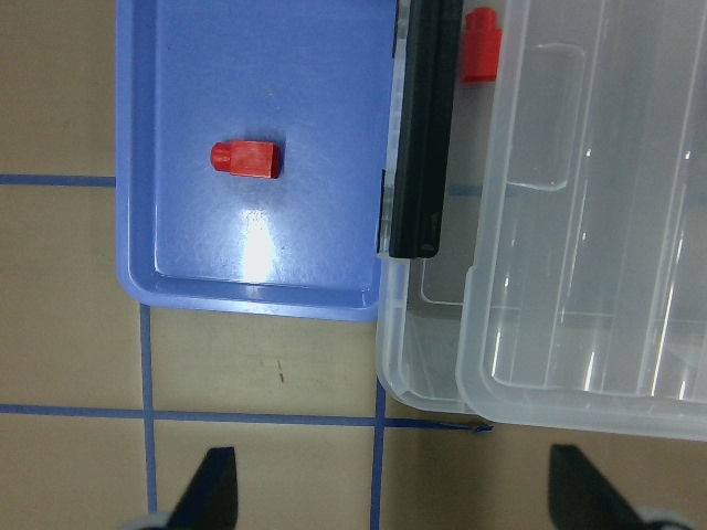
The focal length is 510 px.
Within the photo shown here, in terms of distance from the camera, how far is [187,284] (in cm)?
49.2

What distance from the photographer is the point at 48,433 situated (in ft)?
1.726

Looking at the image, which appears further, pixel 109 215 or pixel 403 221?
pixel 109 215

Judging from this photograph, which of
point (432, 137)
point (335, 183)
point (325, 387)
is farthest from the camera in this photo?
point (325, 387)

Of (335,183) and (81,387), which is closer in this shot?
(335,183)

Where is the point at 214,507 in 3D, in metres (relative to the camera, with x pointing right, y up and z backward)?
(-0.034, -0.058, -0.122)

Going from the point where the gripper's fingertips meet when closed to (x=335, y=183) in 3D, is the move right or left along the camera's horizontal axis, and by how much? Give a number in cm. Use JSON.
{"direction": "left", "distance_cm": 3.4}

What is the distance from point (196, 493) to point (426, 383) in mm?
257

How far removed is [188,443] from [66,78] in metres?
0.372

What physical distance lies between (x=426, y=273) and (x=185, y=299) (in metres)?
0.230

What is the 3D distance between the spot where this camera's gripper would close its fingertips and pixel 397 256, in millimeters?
169

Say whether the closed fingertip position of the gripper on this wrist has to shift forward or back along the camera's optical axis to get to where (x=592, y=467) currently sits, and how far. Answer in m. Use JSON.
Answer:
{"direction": "back", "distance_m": 0.031}

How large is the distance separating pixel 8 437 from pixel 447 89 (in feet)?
1.808

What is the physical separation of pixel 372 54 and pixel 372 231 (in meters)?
0.161

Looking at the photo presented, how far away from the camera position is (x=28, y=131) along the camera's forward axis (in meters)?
0.477

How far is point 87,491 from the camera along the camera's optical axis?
0.537 m

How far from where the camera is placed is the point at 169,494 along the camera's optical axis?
21.12 inches

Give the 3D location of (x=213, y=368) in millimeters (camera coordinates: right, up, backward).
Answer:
(-145, -104, -514)

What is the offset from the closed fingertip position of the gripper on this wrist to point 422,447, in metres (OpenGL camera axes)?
(0.054, -0.130, -0.365)

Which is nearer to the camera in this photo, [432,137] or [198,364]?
[432,137]

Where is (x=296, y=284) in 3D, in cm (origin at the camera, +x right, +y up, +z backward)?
(-6.0, -1.9, -49.9)

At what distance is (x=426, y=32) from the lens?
0.299 metres

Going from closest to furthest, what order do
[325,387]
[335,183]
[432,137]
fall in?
[432,137]
[335,183]
[325,387]

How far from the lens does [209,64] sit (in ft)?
1.530

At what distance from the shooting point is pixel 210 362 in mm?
512

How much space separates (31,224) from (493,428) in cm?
49.9

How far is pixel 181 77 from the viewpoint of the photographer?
46.8 centimetres
